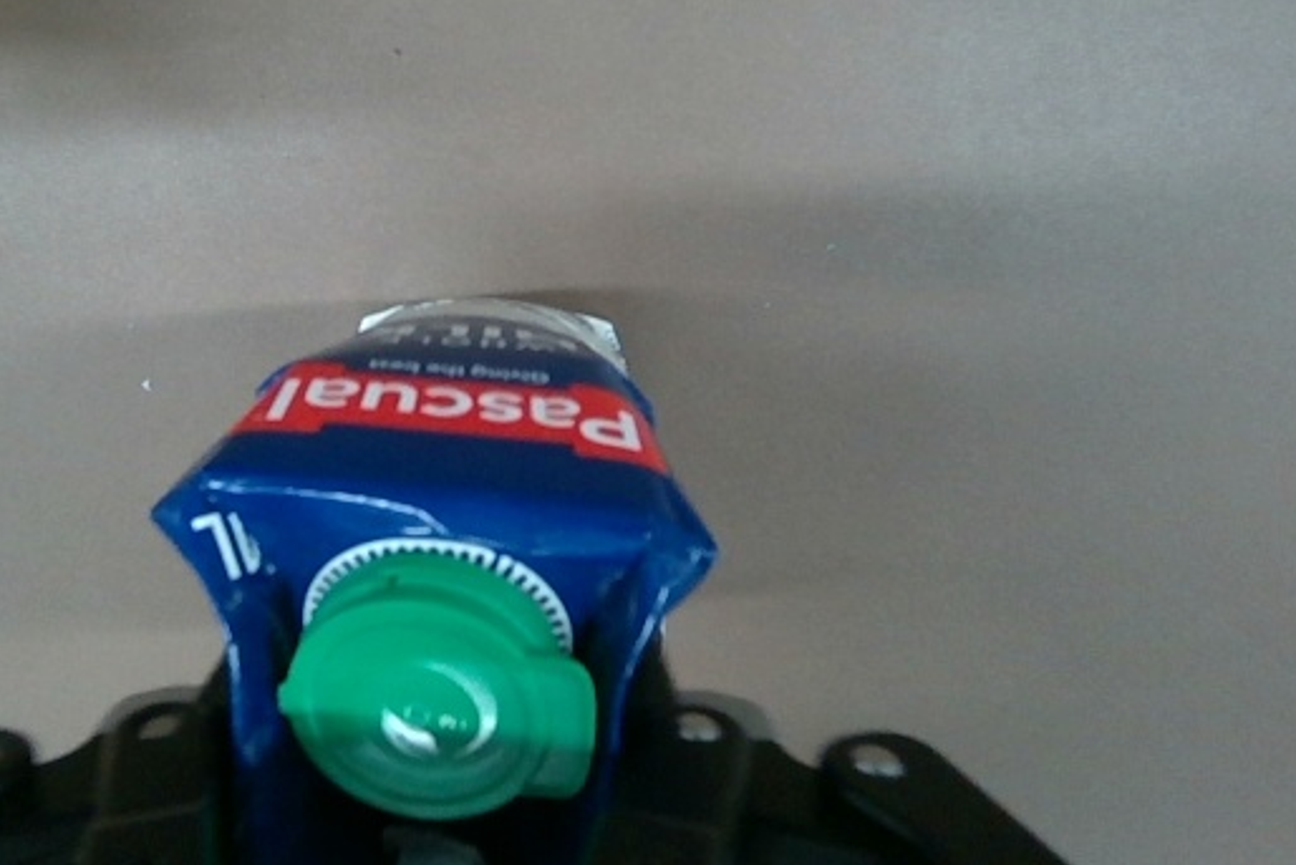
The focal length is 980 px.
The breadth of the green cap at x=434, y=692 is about 34 millimetres.
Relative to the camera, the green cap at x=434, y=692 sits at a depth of 103 millimetres.
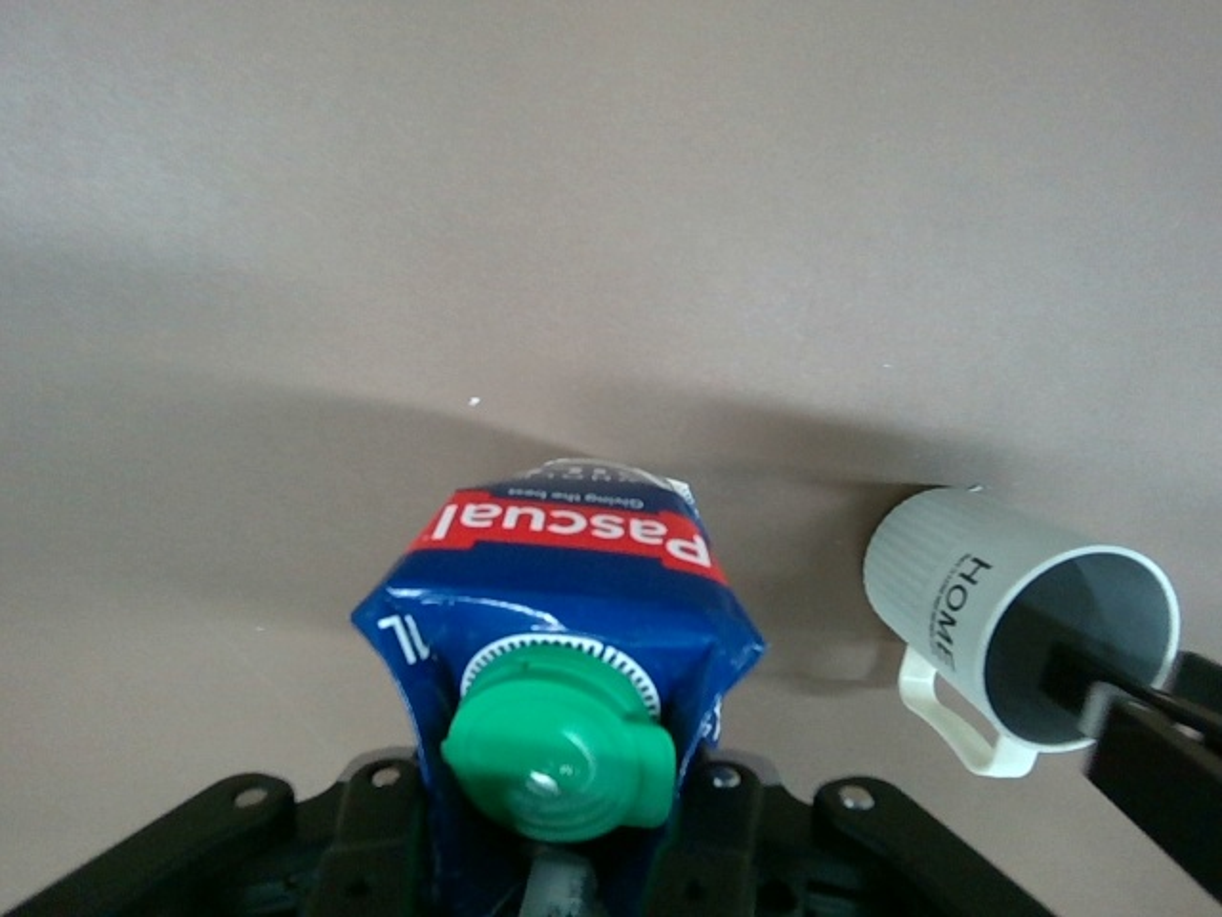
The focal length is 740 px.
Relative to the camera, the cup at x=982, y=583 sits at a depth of 268 millimetres.
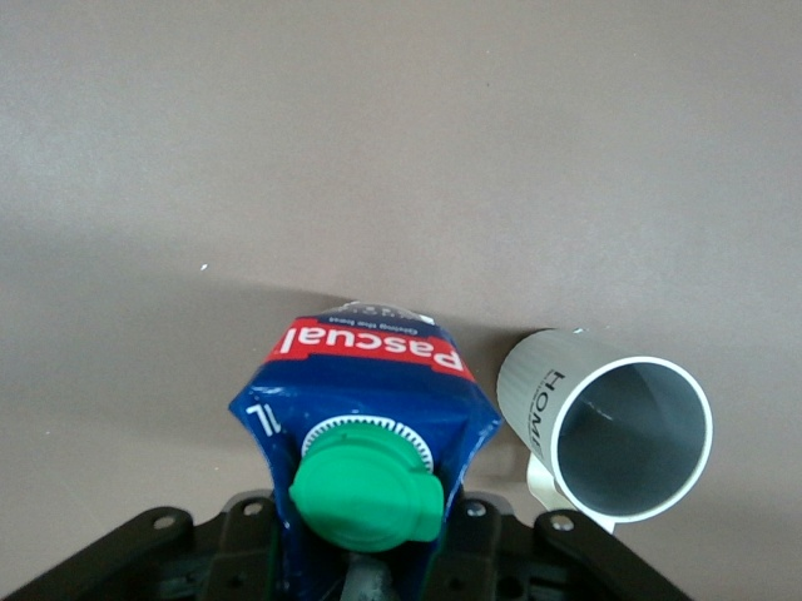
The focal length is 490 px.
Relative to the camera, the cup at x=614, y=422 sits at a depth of 292 millimetres.
